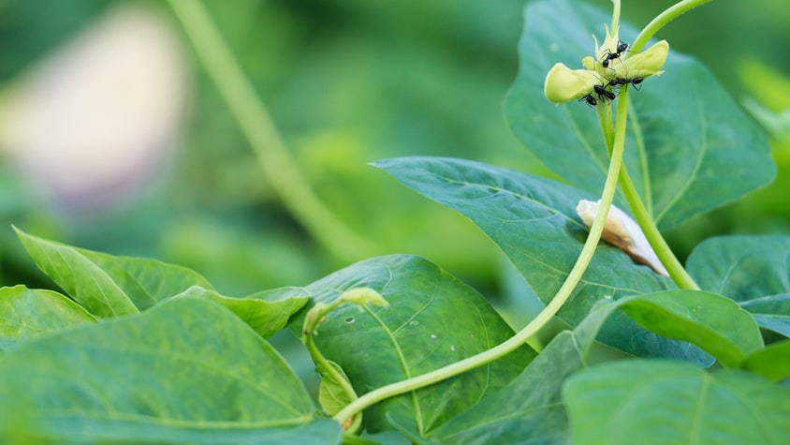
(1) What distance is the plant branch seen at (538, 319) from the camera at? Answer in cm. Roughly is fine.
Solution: 29 cm.
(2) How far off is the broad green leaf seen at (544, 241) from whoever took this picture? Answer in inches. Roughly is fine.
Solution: 12 in.
